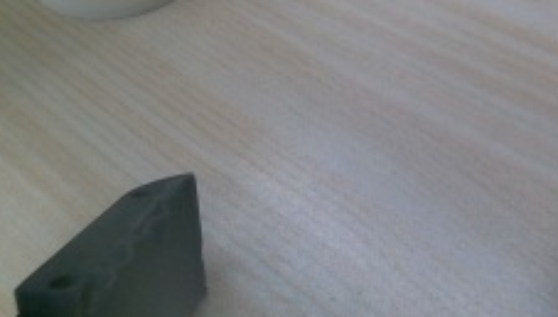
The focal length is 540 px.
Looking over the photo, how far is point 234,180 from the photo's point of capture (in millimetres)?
119

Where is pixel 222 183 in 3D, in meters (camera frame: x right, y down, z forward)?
(-0.012, 0.005, 0.119)

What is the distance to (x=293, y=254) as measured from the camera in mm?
109

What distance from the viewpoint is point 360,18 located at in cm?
13.9

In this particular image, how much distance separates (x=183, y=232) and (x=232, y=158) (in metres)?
0.039

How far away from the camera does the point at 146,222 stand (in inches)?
2.91

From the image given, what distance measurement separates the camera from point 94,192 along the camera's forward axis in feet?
0.401

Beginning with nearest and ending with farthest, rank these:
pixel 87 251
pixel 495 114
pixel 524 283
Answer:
pixel 87 251 → pixel 524 283 → pixel 495 114

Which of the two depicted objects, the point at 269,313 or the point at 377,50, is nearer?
the point at 269,313

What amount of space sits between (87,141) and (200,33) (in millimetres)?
39

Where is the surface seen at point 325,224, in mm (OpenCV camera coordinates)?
(10, 14, 111)

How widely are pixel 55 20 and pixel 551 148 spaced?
12.9cm

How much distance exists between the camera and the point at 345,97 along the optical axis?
0.127 m

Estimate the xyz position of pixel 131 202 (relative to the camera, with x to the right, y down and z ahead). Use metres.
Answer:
(-0.021, 0.006, 0.080)

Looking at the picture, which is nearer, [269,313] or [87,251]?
[87,251]

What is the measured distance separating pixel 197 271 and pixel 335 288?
0.026m

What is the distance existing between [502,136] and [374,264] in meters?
0.043

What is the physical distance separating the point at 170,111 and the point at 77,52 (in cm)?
3.2

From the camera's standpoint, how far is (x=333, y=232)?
0.110 meters

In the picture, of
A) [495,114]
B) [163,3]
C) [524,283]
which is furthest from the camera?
[163,3]

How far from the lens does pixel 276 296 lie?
0.105 meters

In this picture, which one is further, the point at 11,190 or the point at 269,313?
the point at 11,190

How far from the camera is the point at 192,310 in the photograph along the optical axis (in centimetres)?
10.2
